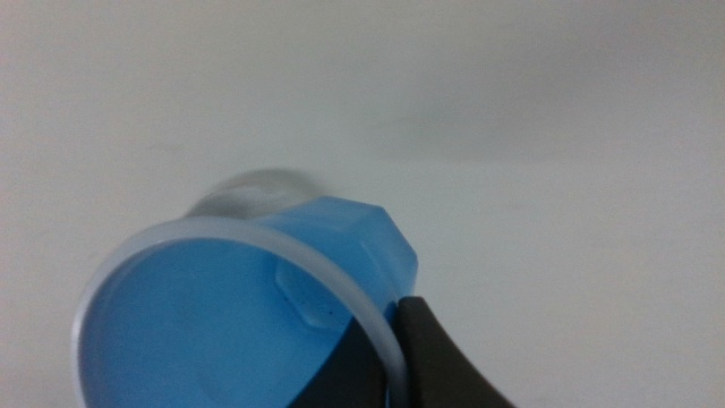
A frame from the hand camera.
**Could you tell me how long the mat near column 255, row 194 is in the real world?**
6.4 cm or so.

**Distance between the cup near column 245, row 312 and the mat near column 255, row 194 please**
Around 7.4 cm.

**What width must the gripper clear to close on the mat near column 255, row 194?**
The mat near column 255, row 194: about 2.2 cm.

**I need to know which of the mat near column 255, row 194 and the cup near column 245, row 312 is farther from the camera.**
That's the mat.

